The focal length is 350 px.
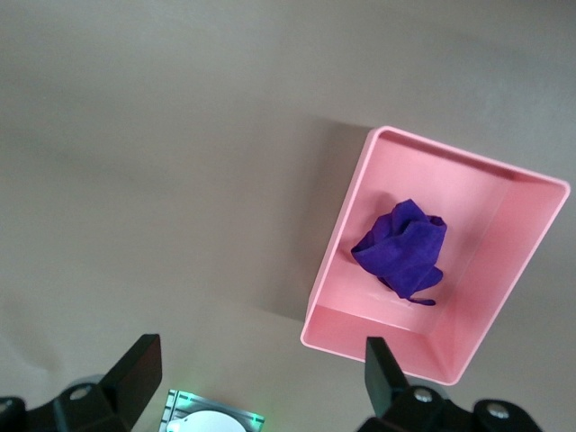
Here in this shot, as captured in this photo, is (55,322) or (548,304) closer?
(548,304)

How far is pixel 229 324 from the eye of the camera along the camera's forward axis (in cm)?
61.3

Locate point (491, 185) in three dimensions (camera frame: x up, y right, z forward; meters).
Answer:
(0.046, 0.294, 0.504)

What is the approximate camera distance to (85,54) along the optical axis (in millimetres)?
482

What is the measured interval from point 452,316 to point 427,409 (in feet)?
1.69

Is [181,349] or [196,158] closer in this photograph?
[196,158]

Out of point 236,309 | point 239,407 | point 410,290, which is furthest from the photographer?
point 239,407

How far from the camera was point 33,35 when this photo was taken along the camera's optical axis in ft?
1.57

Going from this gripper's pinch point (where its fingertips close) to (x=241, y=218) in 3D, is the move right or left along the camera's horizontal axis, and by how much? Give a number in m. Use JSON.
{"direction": "left", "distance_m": 0.065}

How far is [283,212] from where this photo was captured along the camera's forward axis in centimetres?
53.8

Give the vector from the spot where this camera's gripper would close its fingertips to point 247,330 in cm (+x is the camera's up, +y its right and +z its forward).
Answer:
(-14.1, -6.5, 45.1)

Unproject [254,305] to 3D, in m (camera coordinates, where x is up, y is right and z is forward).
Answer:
(-0.151, -0.062, 0.597)

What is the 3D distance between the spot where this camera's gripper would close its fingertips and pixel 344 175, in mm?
381

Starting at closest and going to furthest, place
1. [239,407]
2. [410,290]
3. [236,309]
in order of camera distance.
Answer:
1. [410,290]
2. [236,309]
3. [239,407]

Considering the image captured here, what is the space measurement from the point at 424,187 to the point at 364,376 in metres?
0.36

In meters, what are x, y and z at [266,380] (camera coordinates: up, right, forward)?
(-0.304, -0.044, 0.648)

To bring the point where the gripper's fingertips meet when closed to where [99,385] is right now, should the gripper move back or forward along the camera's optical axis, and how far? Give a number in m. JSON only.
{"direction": "back", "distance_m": 0.052}

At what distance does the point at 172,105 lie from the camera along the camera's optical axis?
49.6 centimetres

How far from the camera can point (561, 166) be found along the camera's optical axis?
48.8cm

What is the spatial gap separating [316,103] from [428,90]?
0.500 ft

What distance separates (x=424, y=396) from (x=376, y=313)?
507 millimetres

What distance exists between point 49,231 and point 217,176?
309 mm

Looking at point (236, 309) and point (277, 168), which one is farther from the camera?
point (236, 309)

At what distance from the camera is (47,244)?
585 mm

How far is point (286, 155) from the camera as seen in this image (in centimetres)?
50.9

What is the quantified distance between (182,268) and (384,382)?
0.51 metres

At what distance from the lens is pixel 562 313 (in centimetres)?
56.0
